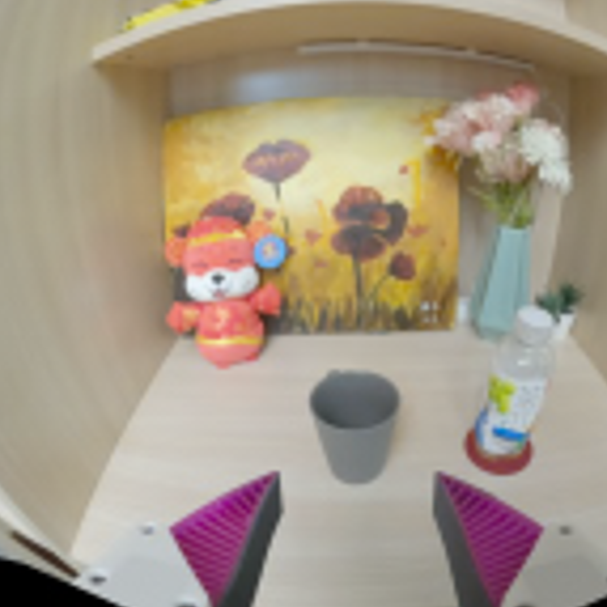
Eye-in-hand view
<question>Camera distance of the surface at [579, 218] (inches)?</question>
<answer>Around 20.5 in</answer>
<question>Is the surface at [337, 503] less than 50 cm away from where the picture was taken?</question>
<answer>Yep</answer>
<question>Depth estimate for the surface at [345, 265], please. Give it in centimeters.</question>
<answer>Around 60.0 cm</answer>
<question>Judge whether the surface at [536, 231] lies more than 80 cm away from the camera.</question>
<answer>Nope</answer>
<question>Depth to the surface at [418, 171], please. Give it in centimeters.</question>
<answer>Around 54.8 cm</answer>
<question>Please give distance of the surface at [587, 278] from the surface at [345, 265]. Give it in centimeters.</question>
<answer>Around 43.2 cm</answer>
